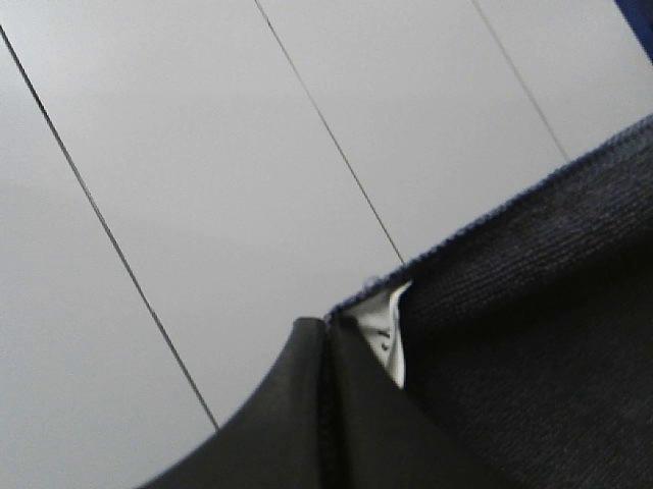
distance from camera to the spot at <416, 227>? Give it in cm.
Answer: About 57.3 cm
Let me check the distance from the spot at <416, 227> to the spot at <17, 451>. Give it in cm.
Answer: About 42.4 cm
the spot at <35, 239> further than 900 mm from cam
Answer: No
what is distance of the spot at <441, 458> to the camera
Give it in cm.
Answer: About 6.6 cm
